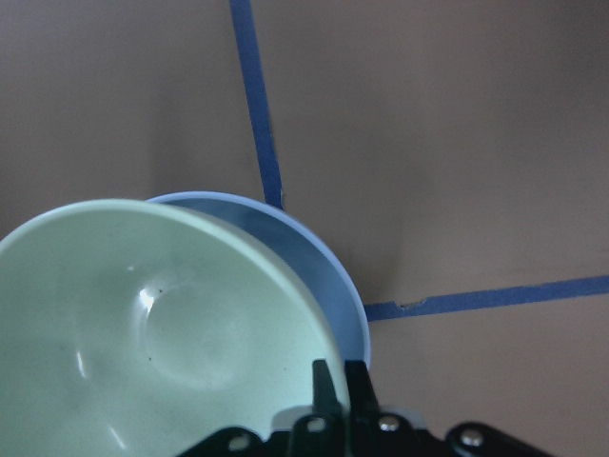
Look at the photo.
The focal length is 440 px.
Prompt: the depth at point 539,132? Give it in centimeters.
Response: 21.0 centimetres

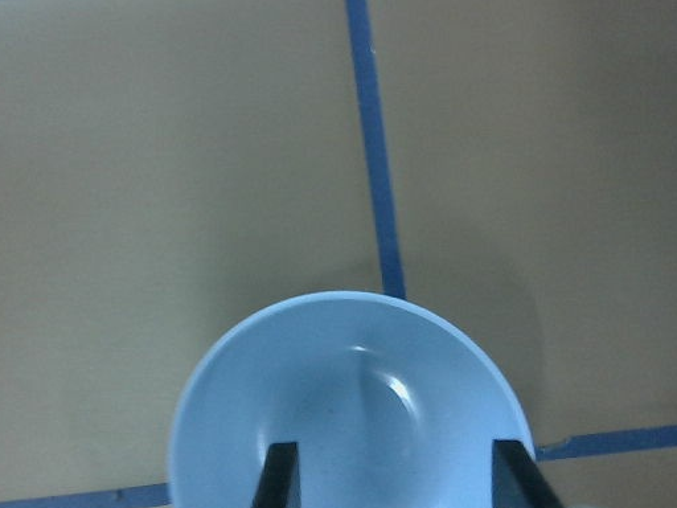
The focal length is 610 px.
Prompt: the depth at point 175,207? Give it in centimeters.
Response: 25.9 centimetres

